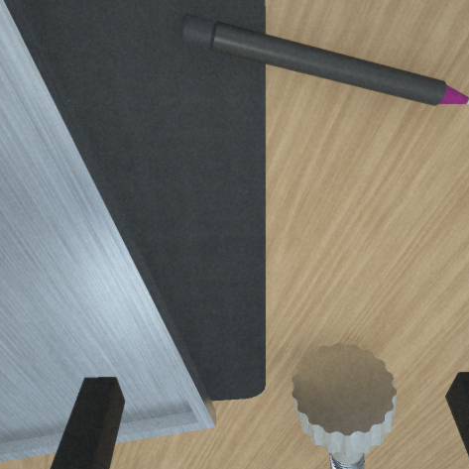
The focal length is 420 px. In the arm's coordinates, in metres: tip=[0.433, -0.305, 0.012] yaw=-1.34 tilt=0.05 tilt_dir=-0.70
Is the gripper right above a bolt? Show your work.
Bolt: at (344, 404)
Where the gripper would land: (265, 228)
Error right in the image ≈ 0.036 m
Error up in the image ≈ -0.076 m
Image right, in the arm's axes = (cos(yaw), sin(yaw)) = (cos(-1.34), sin(-1.34)) = (0.229, -0.973)
Image up, in the arm's axes = (-sin(yaw), cos(yaw)) = (0.973, 0.229)
Move = error right * image right + error up * image up = 0.036 * (0.229, -0.973) + (-0.076) * (0.973, 0.229) = (-0.066, -0.052) m
Goal = tip + move = (0.433, -0.305) + (-0.066, -0.052) = (0.367, -0.357) m
Distance to move = sqrt((-0.066)^2 + (-0.052)^2) = 0.084 m
Lined up (within 0.02 m)? 0.084 >= 0.02, so no
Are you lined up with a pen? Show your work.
Pen: at (316, 61)
Where the gripper would land: (265, 228)
Error right in the image ≈ 0.013 m
Error up in the image ≈ 0.066 m
Image right, in the arm's axes = (cos(yaw), sin(yaw)) = (cos(-1.34), sin(-1.34)) = (0.229, -0.973)
Image up, in the arm's axes = (-sin(yaw), cos(yaw)) = (0.973, 0.229)
Move = error right * image right + error up * image up = 0.013 * (0.229, -0.973) + 0.066 * (0.973, 0.229) = (0.067, 0.002) m
Goal = tip + move = (0.433, -0.305) + (0.067, 0.002) = (0.500, -0.303) m
Distance to move = sqrt(0.067^2 + 0.002^2) = 0.067 m
Lined up (within 0.02 m)? 0.067 >= 0.02, so no
